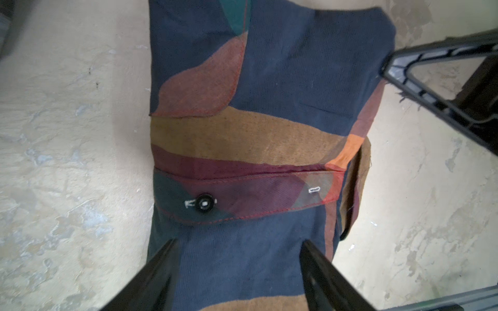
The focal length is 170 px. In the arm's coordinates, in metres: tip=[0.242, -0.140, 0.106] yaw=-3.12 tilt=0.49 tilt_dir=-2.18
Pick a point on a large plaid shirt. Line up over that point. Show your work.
Large plaid shirt: at (267, 89)
Going straight down, the gripper lands at: (210, 194)
Error right in the picture ≈ 0.036 m
Error up in the picture ≈ 0.091 m
Picture right, in the arm's axes = (cos(yaw), sin(yaw)) = (cos(-3.12), sin(-3.12)) = (-1.000, -0.022)
Picture up, in the arm's axes = (-sin(yaw), cos(yaw)) = (0.022, -1.000)
Move = error right × picture right + error up × picture up = 0.036 × (-1.000, -0.022) + 0.091 × (0.022, -1.000) = (-0.034, -0.092) m
Target = tip + move = (0.242, -0.140) + (-0.034, -0.092) = (0.208, -0.232) m
Length of the move = √((-0.034)² + (-0.092)²) = 0.098 m
Lined up to begin with (within 0.02 m)? 0.098 ≥ 0.02, so no
